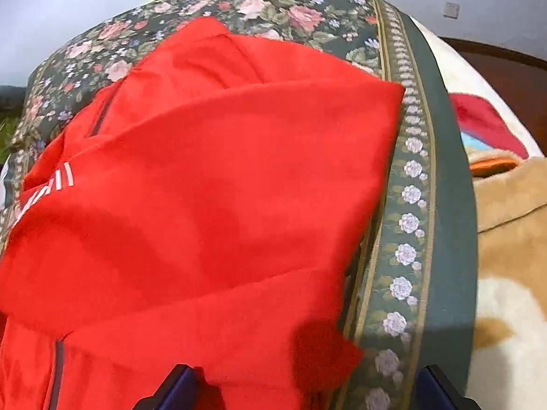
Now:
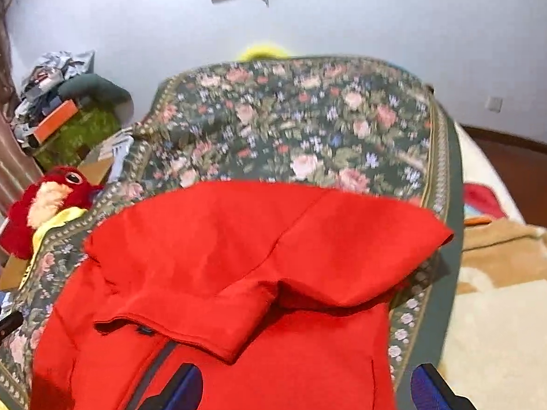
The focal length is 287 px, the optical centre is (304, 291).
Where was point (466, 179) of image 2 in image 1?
[450, 88]
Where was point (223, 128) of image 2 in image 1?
[93, 98]
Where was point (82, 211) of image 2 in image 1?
out of view
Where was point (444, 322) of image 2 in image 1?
out of view
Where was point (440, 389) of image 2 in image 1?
on the gripper
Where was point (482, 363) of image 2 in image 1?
out of view
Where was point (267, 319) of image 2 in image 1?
out of view
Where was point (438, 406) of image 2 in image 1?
on the gripper
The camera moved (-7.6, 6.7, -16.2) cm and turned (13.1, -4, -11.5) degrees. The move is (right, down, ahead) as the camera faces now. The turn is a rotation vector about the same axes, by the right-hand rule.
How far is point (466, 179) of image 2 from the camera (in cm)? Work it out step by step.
Same point in image 1: (450, 88)
Lens distortion: too large to triangulate
Estimated depth: about 39.8 cm
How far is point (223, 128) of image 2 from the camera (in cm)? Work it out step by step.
Same point in image 1: (93, 98)
Lens distortion: too large to triangulate
Estimated depth: about 54.6 cm
